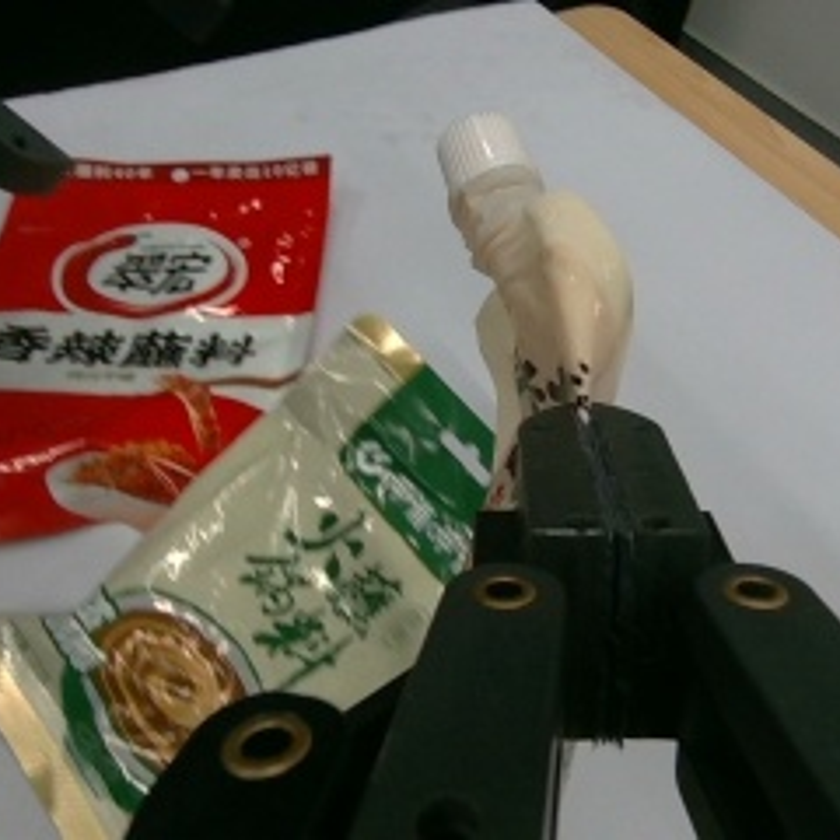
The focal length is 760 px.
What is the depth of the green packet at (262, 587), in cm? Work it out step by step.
Actual span ≈ 17.3 cm
Endpoints: (27, 771), (477, 420)
Span in pixels = √((477 − 27)² + (771 − 420)²) = 571 px
Distance from the camera = focal length × actual span ÷ span in pixels = 760 × 17.3 ÷ 571 = 23.0 cm
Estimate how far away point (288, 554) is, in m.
0.26
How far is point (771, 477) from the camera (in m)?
0.32
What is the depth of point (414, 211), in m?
0.40
